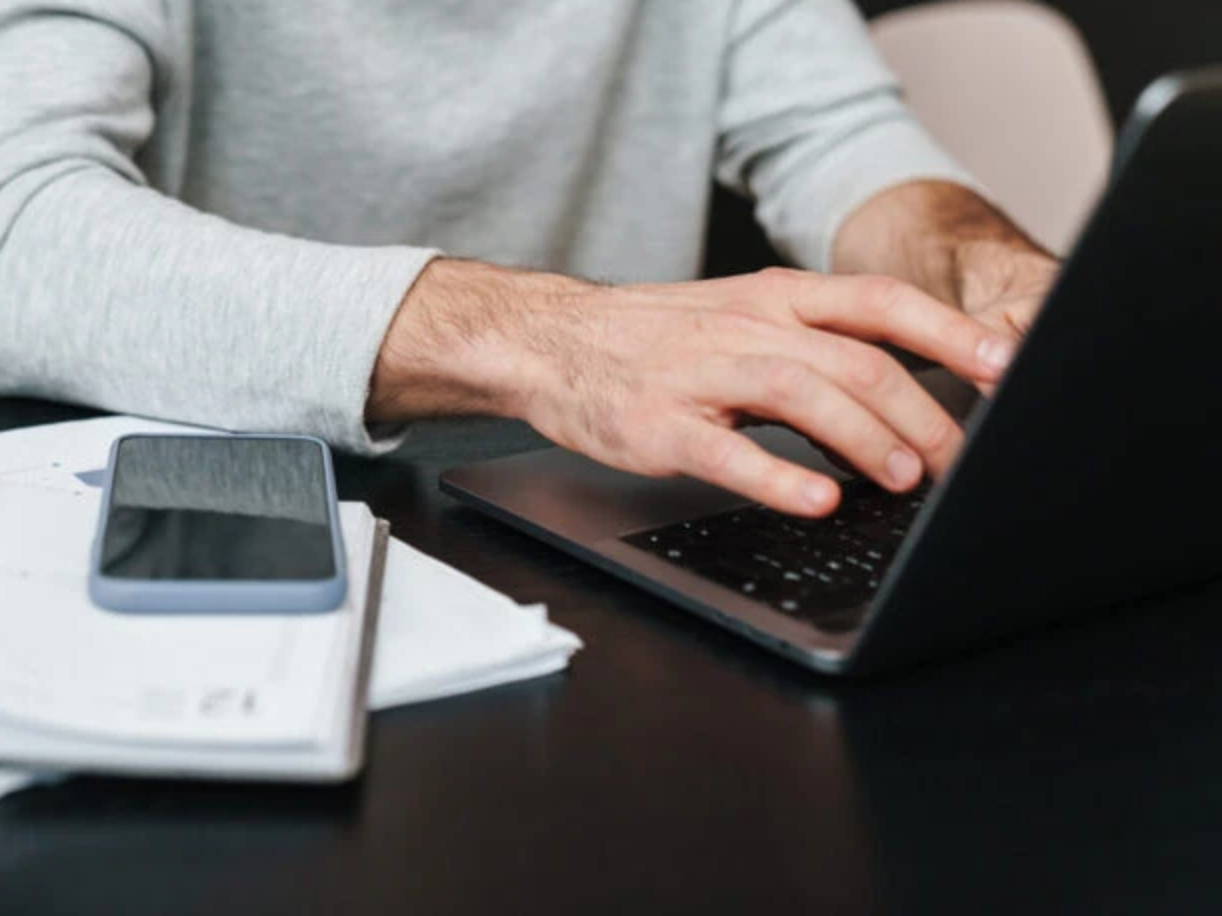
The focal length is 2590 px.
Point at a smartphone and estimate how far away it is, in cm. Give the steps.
Position in the image: (219, 527)
Endpoints: (97, 531), (337, 523)
Size in the image = sqrt((337 - 97)^2 + (531 - 523)^2) = 240 px
Actual size: about 7.3 cm
Distance from the camera = focal length * actual size / size in the image = 2590 * 7.3 / 240 = 78.8 cm
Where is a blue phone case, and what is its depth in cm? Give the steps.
Position in the image: (219, 589)
Endpoints: (89, 567), (343, 551)
Size in the image = sqrt((343 - 89)^2 + (567 - 551)^2) = 255 px
Actual size: about 7.3 cm
Distance from the camera = focal length * actual size / size in the image = 2590 * 7.3 / 255 = 74.1 cm
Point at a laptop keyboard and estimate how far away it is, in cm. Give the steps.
Position in the image: (795, 551)
Endpoints: (623, 539), (899, 547)
Size in the image = sqrt((899 - 623)^2 + (547 - 539)^2) = 276 px
Actual size: about 8.9 cm
Distance from the camera = focal length * actual size / size in the image = 2590 * 8.9 / 276 = 83.5 cm
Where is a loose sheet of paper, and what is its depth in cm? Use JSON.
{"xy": [407, 667], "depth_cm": 74.9}
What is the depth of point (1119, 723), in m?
0.743
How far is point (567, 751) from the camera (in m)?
0.723
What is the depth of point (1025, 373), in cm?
68.8
